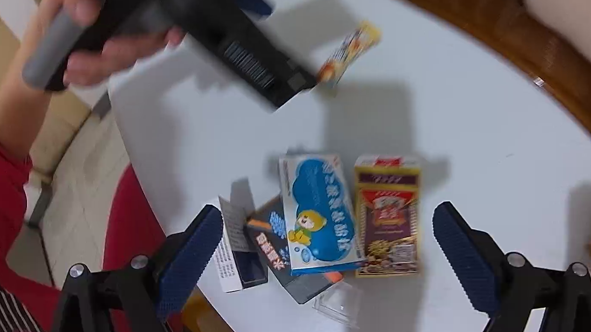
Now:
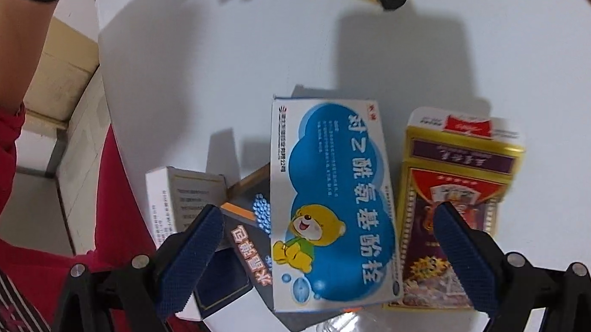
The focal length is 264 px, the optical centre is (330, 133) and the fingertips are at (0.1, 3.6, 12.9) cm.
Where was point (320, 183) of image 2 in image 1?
[310, 199]
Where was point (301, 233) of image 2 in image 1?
[302, 225]
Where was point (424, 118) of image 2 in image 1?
[363, 161]
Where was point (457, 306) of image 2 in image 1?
[404, 271]
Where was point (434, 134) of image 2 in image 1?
[369, 168]
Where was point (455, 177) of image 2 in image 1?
[386, 191]
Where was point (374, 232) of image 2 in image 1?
[342, 223]
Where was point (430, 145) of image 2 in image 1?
[368, 175]
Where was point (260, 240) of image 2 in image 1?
[275, 240]
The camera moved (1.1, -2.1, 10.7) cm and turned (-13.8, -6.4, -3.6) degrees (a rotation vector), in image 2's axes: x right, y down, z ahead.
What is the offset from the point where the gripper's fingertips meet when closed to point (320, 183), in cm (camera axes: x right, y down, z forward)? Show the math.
Same point in image 1: (310, 199)
Lens distortion: small
Corrected for the turn = (310, 199) rotated by (13.8, 6.4, 3.6) degrees = (338, 134)
Disparity in y = 134 - 183 = -49 px
Pixels from centre = 134 - 133 = 1 px
Depth = (focal length * move down - pixels from centre * move ahead) / disparity = (264 * (-2.1) - 1 * 10.7) / (-49) = (-554.4 - 10.7) / (-49) = -565.1 / (-49) = 11.5 cm
Right of the camera = (x - centre x) * depth / focal length = (320 - 330) * 11.5 / 264 = -0.4 cm
Down from the camera = (y - centre y) * depth / focal length = (183 - 133) * 11.5 / 264 = 2.2 cm
Offset = (right, down, depth) - fingertips = (-0.4, 2.2, 11.5) - (0.1, 3.6, 12.9) = (-0.5, -1.4, -1.4) cm
Between the fingers? maybe
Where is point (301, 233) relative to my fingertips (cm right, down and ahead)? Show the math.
Same point in image 1: (302, 225)
Lens distortion: small
Corrected for the turn = (302, 225) rotated by (13.8, 6.4, 3.6) degrees = (329, 157)
Disparity in y = 157 - 233 = -76 px
Pixels from centre = 157 - 133 = 24 px
Depth = (focal length * move down - pixels from centre * move ahead) / disparity = (264 * (-2.1) - 24 * 10.7) / (-76) = (-554.4 - 256.8) / (-76) = -811.2 / (-76) = 10.7 cm
Right of the camera ≈ -1.2 cm
Down from the camera ≈ 4.3 cm
Offset = (right, down, depth) - fingertips = (-1.2, 4.3, 10.7) - (0.1, 3.6, 12.9) = (-1.3, 0.7, -2.2) cm
Between the fingers? yes
